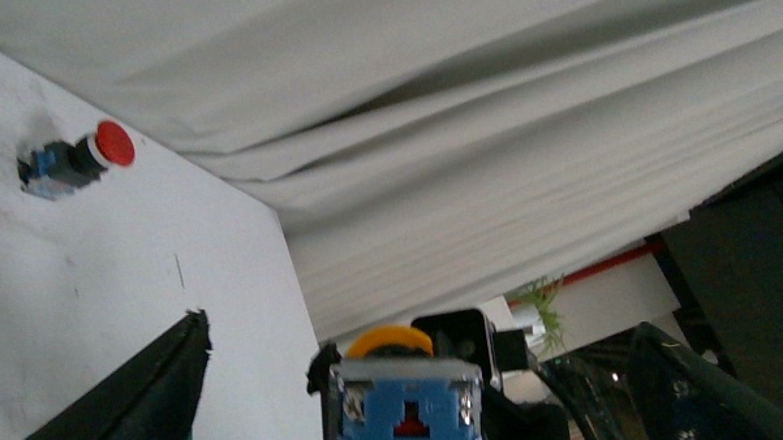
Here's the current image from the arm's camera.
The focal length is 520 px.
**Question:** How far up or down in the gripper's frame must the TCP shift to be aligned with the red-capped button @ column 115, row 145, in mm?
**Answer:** 83 mm down

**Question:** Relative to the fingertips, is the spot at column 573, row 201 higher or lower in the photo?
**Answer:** Higher

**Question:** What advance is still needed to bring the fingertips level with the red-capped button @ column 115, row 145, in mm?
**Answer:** About 282 mm

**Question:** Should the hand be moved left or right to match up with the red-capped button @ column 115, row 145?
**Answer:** Left

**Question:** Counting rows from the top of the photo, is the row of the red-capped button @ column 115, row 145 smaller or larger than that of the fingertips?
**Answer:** Smaller

